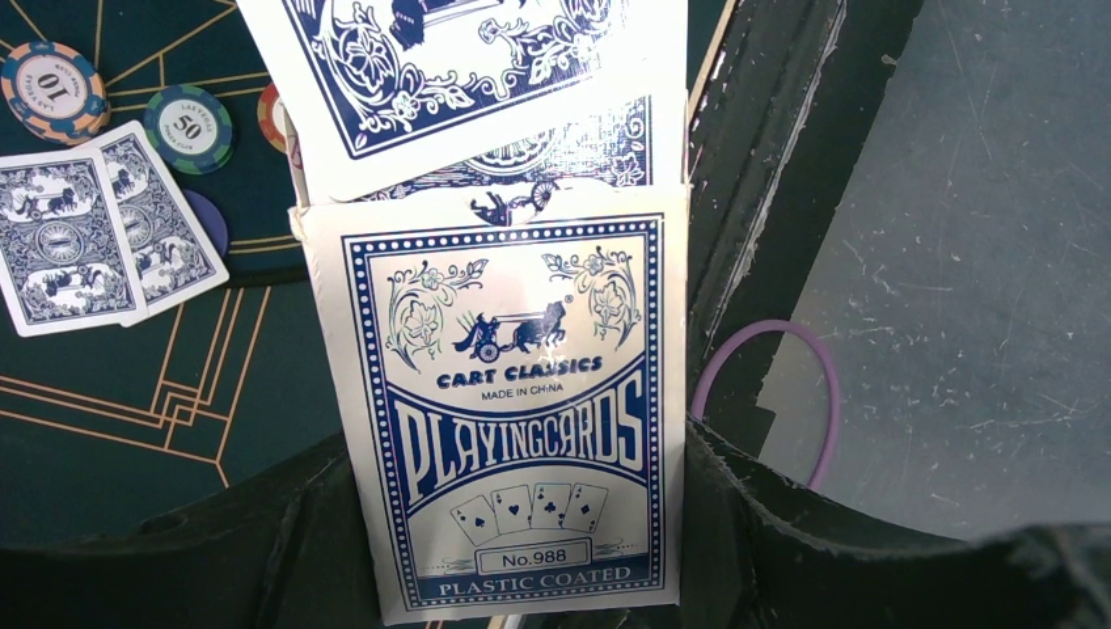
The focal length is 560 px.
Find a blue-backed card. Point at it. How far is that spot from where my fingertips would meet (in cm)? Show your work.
Where the fingertips would meet: pixel (533, 412), depth ≈ 14.8 cm
Blue-backed card: pixel (67, 271), depth ≈ 28.4 cm
Forward = object depth - fingertip depth = 28.4 - 14.8 = 13.6 cm
Right of the fingertips ≈ -24.6 cm
Down from the fingertips ≈ -4.9 cm
Total distance = sqrt(forward^2 + right^2 + down^2) = sqrt(13.6^2 + (-24.6)^2 + (-4.9)^2) = 28.5 cm
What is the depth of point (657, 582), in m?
0.032
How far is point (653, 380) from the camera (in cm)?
10.6
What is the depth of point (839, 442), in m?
0.396
